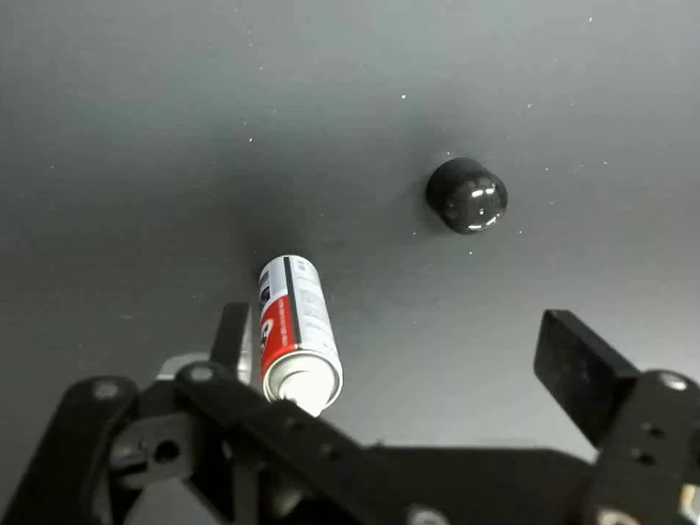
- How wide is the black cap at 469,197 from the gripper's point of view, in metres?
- 0.065 metres
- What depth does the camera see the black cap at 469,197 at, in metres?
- 0.401 metres
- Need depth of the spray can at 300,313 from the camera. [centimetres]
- 37.2 centimetres
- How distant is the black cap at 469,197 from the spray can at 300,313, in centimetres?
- 15.5 centimetres
